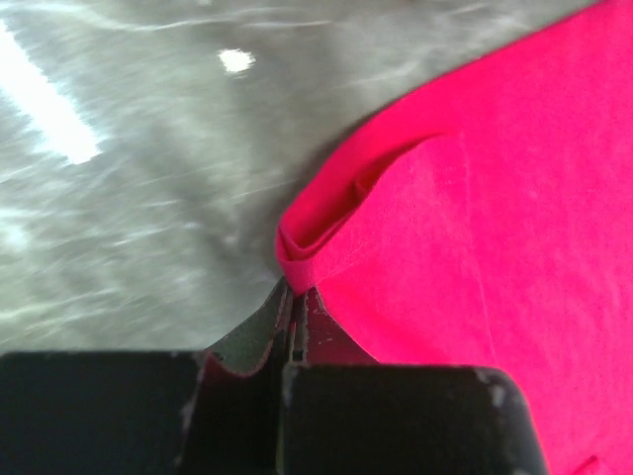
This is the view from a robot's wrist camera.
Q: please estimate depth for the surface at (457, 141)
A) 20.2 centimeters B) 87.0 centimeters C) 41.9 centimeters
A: A
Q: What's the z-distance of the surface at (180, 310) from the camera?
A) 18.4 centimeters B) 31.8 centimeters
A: A
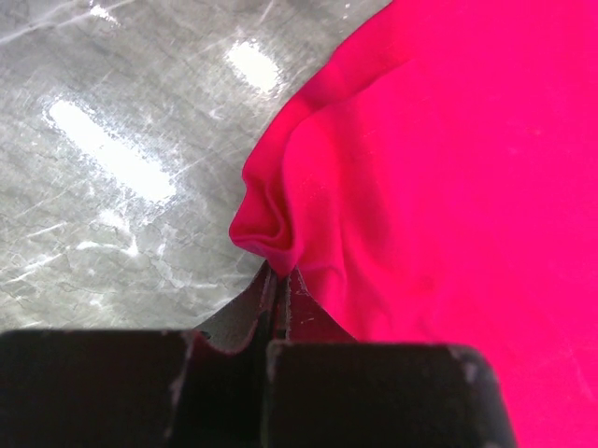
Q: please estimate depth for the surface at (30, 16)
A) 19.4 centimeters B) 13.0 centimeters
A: B
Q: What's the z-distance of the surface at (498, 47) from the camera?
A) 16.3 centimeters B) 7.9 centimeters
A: A
